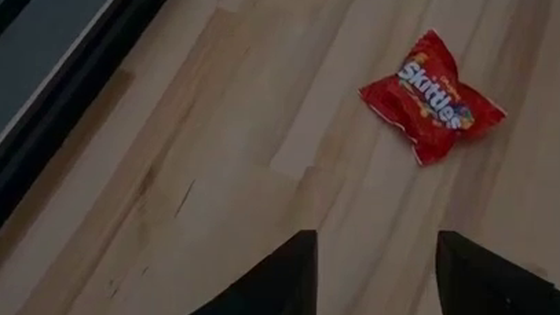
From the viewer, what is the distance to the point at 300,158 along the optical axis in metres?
0.29

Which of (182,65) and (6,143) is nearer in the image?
(6,143)

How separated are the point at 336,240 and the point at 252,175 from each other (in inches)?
2.70

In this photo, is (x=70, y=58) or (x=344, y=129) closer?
(x=344, y=129)

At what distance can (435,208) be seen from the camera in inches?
10.70

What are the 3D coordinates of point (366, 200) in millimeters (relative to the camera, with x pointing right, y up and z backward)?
(56, -27, -279)

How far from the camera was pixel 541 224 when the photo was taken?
10.25 inches

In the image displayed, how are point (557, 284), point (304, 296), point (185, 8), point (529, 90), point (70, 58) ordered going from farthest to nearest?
point (185, 8), point (70, 58), point (529, 90), point (557, 284), point (304, 296)

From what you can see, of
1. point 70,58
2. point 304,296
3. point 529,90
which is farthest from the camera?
point 70,58

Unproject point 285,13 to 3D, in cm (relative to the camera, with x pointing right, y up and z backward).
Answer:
(0.5, 10.9, -34.4)

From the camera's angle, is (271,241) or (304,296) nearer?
(304,296)

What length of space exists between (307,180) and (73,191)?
0.15m

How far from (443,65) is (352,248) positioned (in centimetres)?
13.7

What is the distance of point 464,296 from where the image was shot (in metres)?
0.08

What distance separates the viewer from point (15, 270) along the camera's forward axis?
0.928 ft

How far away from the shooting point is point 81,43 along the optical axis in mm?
329

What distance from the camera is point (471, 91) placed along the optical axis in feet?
0.95

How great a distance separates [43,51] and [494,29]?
4.693 ft

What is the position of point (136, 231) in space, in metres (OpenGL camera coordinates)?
(-0.086, -0.046, -0.285)

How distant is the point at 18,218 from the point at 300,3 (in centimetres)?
24.1

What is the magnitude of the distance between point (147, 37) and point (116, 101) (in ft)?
0.18

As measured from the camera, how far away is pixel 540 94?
29.7 centimetres

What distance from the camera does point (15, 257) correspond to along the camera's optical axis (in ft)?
0.94
